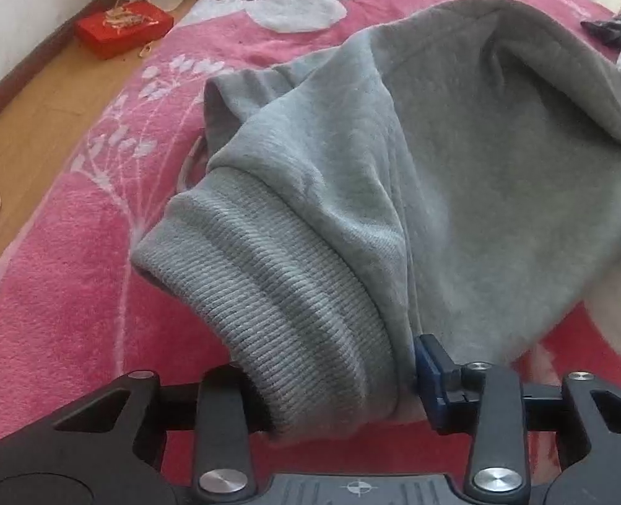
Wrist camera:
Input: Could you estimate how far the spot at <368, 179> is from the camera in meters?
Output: 0.141
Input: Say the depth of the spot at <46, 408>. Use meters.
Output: 0.163
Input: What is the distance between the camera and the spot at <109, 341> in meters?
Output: 0.187
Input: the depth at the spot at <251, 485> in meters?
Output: 0.065
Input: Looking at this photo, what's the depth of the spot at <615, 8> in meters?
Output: 1.436
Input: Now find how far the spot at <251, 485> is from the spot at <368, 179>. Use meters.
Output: 0.100
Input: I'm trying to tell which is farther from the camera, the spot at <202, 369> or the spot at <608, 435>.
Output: spot at <202, 369>
